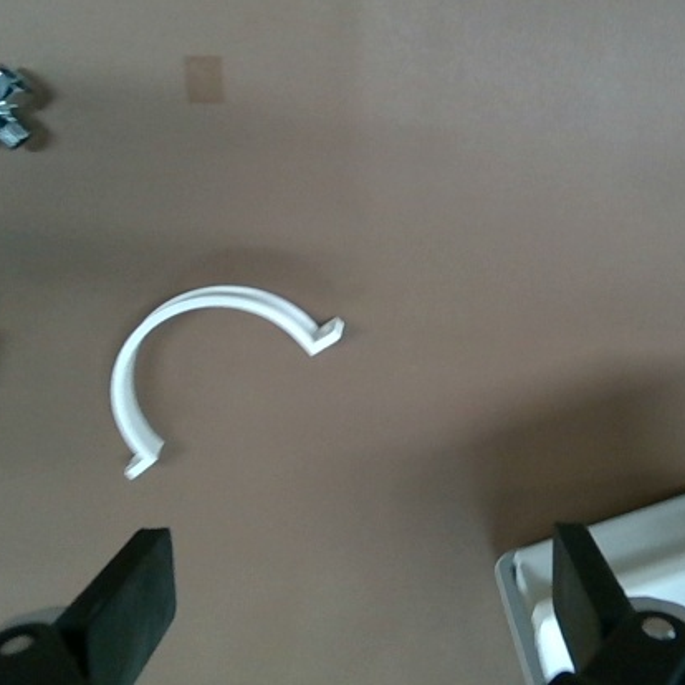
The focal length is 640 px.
**Question:** How far ahead of the fingertips is the white curved strip @ (315, 336), measured along the gripper's pointing direction (cm)? Return JSON.
**Answer:** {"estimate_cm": 30.4}

**Question:** Is the white curved strip @ (315, 336) located on the left relative to the gripper in this image? Return JSON.
**Answer:** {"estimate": true}

**Question:** What vertical correction in the tool frame aligns the tool tip with the white curved strip @ (315, 336) (cm)? Return JSON. Use signs: + is down.
**Answer:** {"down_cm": -0.5}

